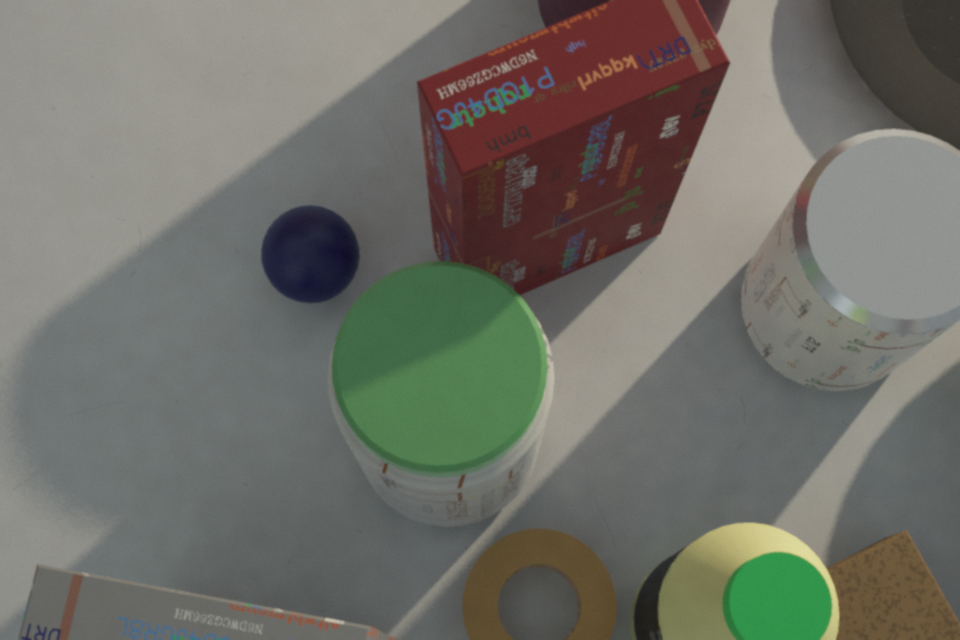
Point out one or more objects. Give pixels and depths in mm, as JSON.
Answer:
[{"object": "box", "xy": [568, 138], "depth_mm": 443}, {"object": "ball", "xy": [310, 254], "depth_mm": 571}]

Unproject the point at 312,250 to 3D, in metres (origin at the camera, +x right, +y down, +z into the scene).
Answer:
(-0.066, -0.027, 0.571)

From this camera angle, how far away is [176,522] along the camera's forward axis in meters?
0.58

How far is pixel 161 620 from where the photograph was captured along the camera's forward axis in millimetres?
410

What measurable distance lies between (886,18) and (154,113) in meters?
0.32

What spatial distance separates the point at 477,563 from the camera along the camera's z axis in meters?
0.56

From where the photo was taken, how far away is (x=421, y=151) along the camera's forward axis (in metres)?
0.62

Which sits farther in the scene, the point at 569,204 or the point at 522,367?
the point at 569,204

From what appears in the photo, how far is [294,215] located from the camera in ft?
1.90

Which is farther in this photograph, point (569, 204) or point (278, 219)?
point (278, 219)

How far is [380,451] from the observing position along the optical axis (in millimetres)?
449

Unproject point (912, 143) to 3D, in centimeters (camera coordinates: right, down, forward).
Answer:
(15.0, -6.1, 50.7)

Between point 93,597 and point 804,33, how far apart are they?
0.39 metres

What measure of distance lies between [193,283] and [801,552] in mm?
279

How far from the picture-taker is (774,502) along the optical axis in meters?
0.59

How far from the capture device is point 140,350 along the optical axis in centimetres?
60.2

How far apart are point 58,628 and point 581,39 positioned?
23.0 centimetres

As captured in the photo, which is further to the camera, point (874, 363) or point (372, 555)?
point (372, 555)
